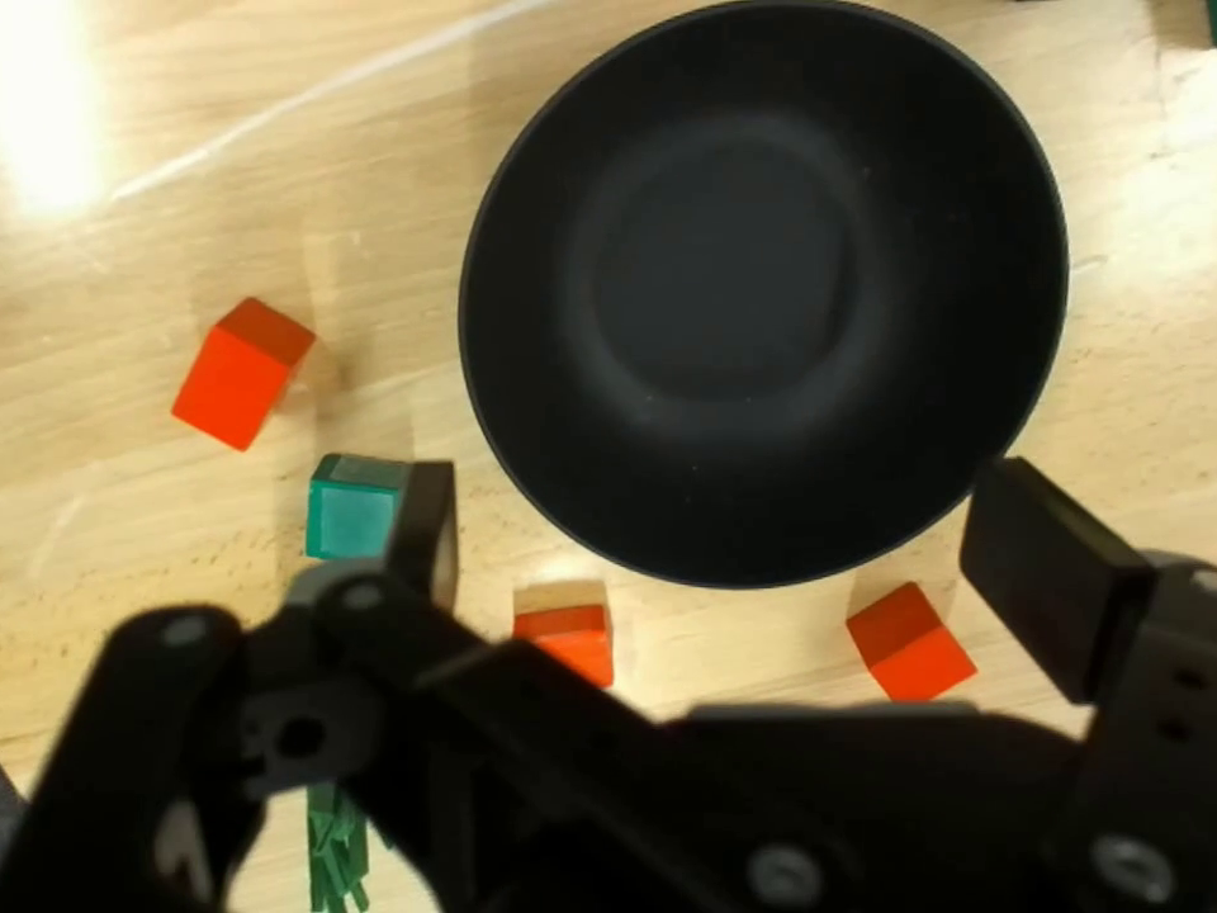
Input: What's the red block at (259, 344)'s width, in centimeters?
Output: 2.8
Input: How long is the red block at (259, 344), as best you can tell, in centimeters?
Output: 4.7
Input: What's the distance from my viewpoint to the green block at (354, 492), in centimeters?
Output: 32.7
